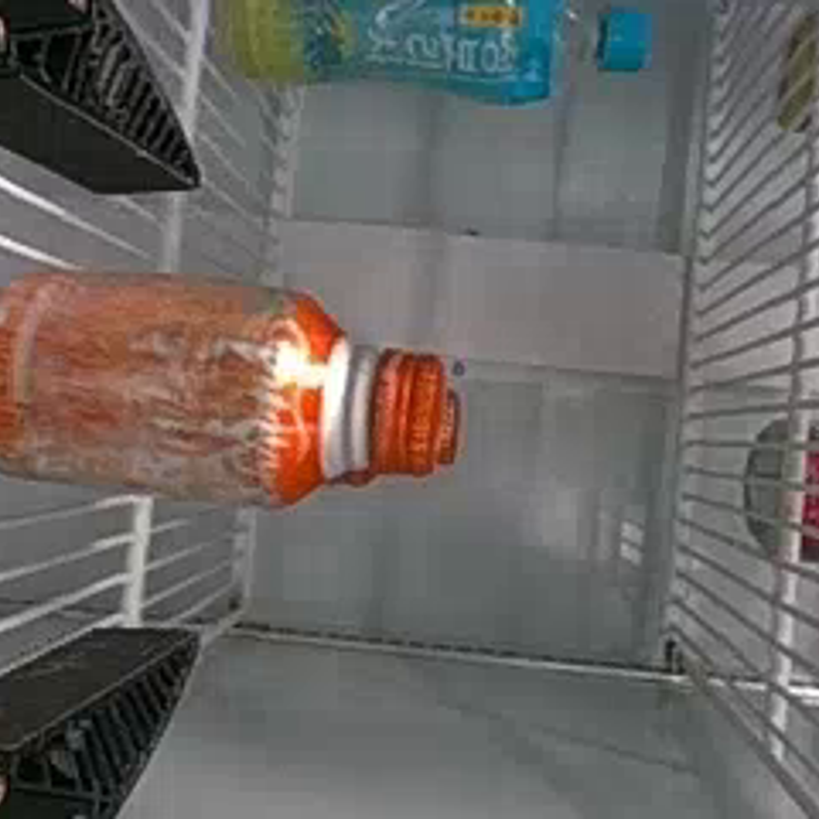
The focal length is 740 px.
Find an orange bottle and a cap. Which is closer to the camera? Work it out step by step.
Orange bottle: pixel (172, 383), depth ≈ 19.9 cm
Cap: pixel (622, 49), depth ≈ 35.6 cm
Compare the depths: 19.9 < 35.6
Closer to the camera: orange bottle
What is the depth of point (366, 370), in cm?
21.8
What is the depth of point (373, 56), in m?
0.352
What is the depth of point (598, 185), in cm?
51.7
